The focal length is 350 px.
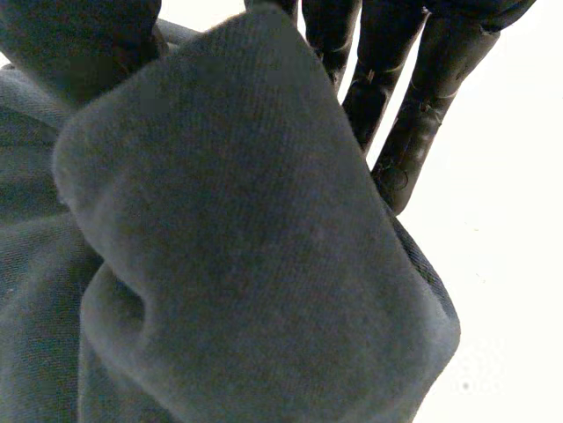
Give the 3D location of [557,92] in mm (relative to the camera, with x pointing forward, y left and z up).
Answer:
(599, -486, 201)

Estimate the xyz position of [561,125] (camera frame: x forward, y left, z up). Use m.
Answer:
(0.566, -0.467, 0.137)

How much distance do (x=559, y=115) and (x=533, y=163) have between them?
12.0 centimetres

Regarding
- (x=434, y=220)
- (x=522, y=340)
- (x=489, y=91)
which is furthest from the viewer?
(x=489, y=91)

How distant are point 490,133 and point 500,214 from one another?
0.153m

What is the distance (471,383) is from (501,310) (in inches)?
4.04

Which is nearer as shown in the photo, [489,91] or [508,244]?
[508,244]

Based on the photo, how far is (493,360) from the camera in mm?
417

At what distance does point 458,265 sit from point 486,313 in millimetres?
67

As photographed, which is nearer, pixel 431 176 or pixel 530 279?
pixel 530 279

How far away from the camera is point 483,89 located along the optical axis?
61.9cm

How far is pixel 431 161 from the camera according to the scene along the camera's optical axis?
559mm

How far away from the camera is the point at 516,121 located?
0.580 m

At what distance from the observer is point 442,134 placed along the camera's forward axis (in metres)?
0.582

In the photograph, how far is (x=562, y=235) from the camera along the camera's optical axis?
480 mm

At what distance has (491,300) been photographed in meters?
0.449

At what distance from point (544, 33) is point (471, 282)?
1.816ft

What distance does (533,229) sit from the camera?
0.488m

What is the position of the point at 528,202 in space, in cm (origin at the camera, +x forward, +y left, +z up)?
(50.9, -37.0, 0.9)

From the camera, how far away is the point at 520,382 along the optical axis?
404 millimetres

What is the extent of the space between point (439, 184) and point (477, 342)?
23.1cm

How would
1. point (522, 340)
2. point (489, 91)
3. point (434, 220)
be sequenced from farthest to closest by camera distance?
point (489, 91) > point (434, 220) > point (522, 340)
